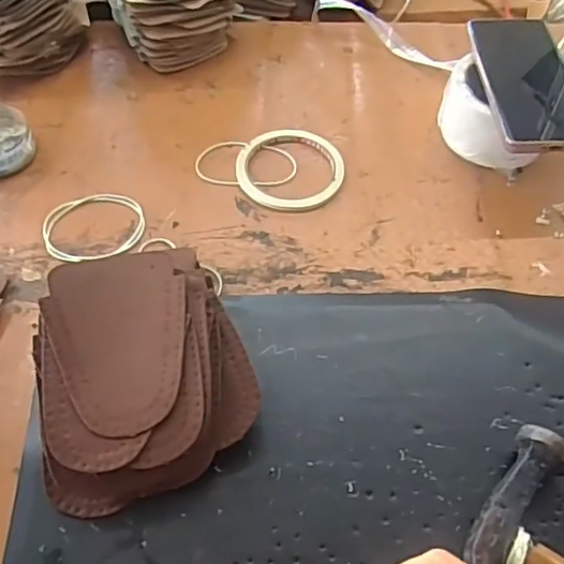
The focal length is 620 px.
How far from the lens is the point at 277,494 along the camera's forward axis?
14.68 inches

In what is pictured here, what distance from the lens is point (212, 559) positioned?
1.157 feet

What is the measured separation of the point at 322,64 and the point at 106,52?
0.23 metres

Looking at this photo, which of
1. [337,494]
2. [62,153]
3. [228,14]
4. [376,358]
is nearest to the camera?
[337,494]

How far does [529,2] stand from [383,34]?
226 millimetres

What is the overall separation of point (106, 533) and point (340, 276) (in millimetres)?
248

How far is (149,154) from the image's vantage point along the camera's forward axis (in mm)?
563

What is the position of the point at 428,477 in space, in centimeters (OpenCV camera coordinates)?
(9.0, 12.0, 37.9)

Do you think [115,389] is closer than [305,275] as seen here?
Yes

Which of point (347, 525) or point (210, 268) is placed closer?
point (347, 525)

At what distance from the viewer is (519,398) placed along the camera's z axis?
0.41 m

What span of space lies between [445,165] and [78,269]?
331 mm

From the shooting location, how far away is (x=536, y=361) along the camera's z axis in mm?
425

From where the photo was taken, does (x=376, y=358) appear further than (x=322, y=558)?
Yes

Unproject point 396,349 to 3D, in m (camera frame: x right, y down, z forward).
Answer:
(0.079, 0.046, 0.426)

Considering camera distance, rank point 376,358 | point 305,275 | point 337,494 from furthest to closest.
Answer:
point 305,275 → point 376,358 → point 337,494

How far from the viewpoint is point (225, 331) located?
0.40 metres

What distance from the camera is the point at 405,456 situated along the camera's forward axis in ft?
1.27

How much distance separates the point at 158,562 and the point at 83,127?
40.4cm

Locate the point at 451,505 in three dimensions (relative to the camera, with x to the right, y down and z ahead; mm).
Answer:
(102, 134, 370)

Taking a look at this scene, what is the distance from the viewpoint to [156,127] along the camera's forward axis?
58.4cm

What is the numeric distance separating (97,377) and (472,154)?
37.6 centimetres

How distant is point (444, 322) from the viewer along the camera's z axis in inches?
17.19
